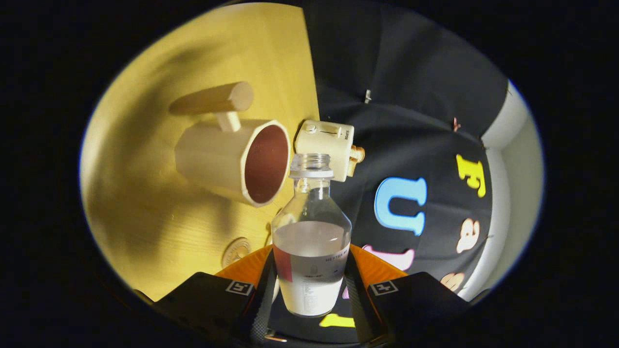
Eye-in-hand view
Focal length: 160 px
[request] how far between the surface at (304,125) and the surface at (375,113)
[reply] 79.3 cm
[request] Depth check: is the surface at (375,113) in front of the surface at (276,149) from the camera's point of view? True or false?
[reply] False
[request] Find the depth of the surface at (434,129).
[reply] 91.2 cm
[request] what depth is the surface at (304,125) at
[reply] 47.1 cm
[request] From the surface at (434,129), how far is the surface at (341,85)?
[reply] 80.5 cm
